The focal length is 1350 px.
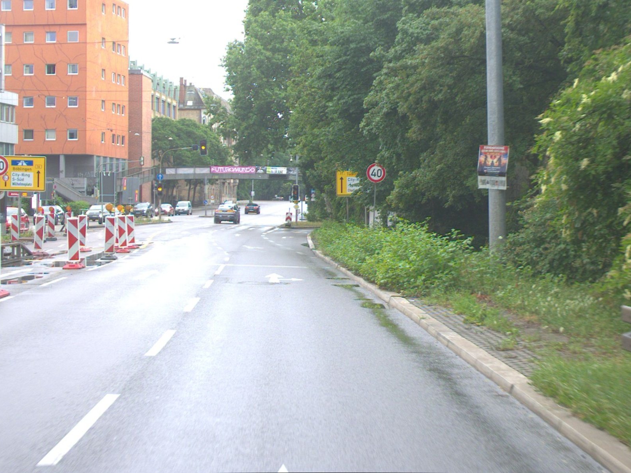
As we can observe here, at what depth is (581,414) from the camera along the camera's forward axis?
31.6 ft

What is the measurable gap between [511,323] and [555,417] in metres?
7.07

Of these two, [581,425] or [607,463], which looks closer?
[607,463]

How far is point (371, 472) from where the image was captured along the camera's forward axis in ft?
25.6

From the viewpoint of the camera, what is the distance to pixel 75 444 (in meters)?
8.73

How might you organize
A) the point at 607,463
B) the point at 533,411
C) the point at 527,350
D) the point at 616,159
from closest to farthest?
the point at 607,463
the point at 533,411
the point at 527,350
the point at 616,159

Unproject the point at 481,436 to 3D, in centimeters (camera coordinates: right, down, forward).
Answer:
(113, 136, 923)

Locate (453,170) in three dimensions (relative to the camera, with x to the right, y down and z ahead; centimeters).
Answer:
(319, -150, 3115)

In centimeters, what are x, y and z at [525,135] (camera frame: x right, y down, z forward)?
(487, -232, 3137)

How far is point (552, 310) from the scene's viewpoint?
19044 millimetres

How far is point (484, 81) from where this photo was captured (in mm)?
35833

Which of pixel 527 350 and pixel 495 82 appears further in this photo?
pixel 495 82

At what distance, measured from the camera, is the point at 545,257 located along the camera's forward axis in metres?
24.3

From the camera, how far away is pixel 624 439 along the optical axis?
8501mm

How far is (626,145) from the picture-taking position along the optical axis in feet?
57.0

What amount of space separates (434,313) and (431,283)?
3.10 metres

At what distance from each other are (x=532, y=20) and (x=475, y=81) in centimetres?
634

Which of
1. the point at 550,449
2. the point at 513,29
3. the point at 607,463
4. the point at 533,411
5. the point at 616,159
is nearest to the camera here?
the point at 607,463

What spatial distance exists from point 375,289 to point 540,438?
17.5m

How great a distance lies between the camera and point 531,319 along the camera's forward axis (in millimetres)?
18054

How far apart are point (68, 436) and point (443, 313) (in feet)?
35.2

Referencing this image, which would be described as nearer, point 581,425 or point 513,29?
point 581,425

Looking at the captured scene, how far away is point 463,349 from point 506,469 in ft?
22.4
